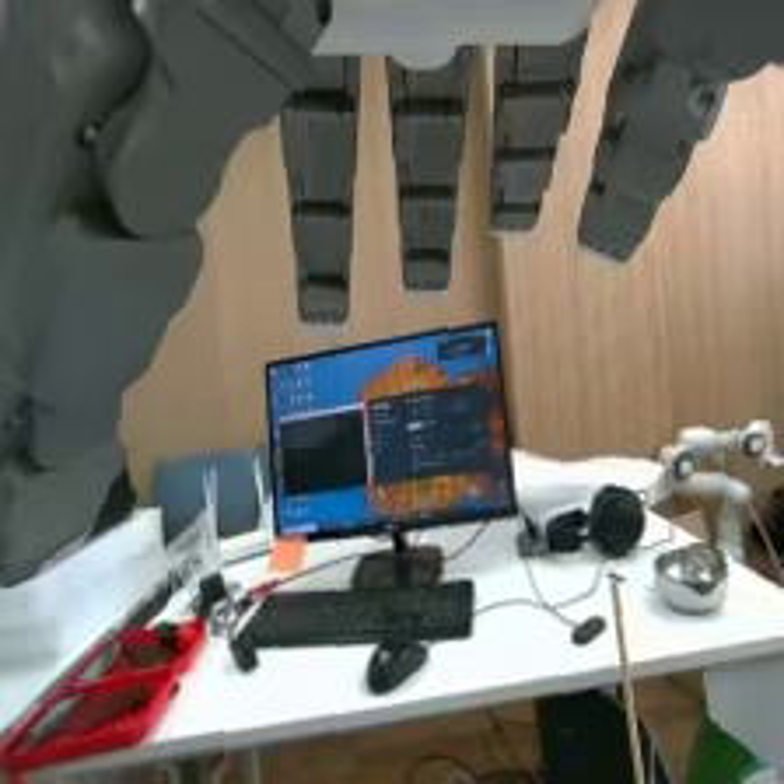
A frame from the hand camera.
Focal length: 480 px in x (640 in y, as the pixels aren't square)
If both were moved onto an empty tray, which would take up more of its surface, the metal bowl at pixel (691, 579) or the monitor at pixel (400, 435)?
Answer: The monitor.
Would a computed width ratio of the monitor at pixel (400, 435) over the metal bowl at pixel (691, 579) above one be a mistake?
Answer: No.
